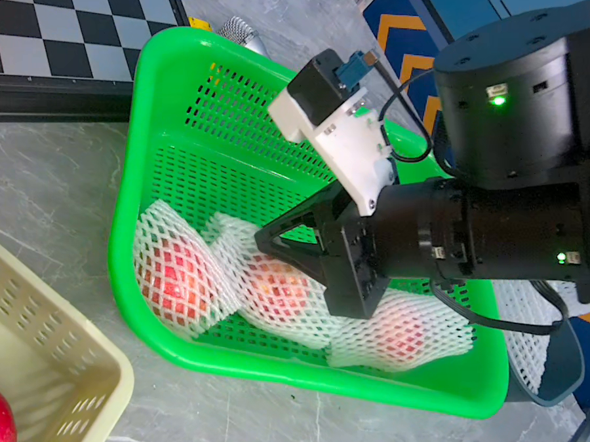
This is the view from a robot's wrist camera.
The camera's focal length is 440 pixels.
The surface at (101,265) — depth? Use centimeters. -> I'd estimate 33.1 centimeters.
Between the surface at (233,188) and the surface at (460,27), which is further from where the shot was taken? -> It's the surface at (460,27).
From where the camera stands, is the surface at (165,191) or the surface at (224,21) closer? -> The surface at (165,191), I think.
How far does the surface at (285,433) lie from the point of view of this shot? Use centimeters. -> I'd estimate 37.8 centimeters.
camera to the surface at (442,345) distance pls
Use centimeters. -> 43.3 centimeters.
